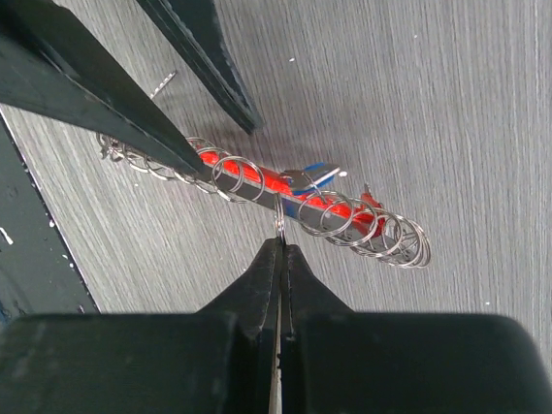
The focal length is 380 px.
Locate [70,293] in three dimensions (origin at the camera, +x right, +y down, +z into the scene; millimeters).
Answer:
(-142, 59, 265)

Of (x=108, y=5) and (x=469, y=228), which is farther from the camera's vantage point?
(x=469, y=228)

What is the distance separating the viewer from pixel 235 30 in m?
0.218

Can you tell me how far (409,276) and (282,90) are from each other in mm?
169

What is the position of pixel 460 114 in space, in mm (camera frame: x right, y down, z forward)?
(123, -62, 249)

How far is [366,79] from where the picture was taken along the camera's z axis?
235 mm

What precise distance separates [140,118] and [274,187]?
6.1cm

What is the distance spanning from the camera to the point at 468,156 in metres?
0.260

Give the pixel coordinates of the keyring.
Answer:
[280,217]

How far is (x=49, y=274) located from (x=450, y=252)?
0.941ft

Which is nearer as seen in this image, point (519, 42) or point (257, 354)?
point (257, 354)

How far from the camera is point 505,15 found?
22.9cm

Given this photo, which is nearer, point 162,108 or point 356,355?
point 356,355

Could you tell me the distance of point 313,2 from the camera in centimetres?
21.6

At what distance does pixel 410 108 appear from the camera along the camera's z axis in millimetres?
244

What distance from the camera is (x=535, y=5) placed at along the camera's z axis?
22.9 centimetres

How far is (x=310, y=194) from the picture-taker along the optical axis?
148 millimetres

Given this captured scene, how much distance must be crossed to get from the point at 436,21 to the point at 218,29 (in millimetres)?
187
